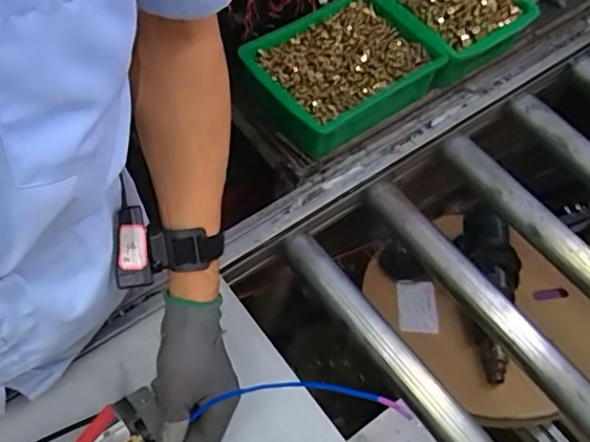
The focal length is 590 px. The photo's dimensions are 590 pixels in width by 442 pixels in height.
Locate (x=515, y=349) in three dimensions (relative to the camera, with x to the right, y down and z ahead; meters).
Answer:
(0.272, 0.159, 0.737)

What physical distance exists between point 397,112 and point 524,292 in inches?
14.63

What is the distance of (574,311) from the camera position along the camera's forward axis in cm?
94.7

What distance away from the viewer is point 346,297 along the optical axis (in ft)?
2.400

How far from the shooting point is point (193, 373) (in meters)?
0.491

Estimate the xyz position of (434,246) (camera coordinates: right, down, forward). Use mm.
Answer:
(182, 34, 785)

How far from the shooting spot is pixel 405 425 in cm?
85.4

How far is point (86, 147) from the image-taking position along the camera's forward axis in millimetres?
327

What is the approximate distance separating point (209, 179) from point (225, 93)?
0.068 meters

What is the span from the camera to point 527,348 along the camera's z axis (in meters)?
0.730

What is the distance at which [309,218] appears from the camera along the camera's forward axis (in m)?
0.775

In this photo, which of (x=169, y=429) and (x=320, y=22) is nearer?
(x=169, y=429)

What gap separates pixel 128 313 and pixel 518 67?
0.685 meters

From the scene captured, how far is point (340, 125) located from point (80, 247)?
16.20 inches

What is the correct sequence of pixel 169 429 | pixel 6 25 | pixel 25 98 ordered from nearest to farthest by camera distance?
1. pixel 6 25
2. pixel 25 98
3. pixel 169 429

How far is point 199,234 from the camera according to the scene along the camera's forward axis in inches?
18.98

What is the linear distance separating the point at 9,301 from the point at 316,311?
0.793 meters

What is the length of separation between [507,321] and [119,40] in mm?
603

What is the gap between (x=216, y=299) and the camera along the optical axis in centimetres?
50.4

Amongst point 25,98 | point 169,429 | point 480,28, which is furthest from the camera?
point 480,28

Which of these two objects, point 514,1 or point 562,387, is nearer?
point 562,387

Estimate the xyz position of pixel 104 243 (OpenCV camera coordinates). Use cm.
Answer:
(-15.9, 1.8, 47.9)

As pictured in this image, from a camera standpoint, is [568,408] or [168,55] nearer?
[168,55]
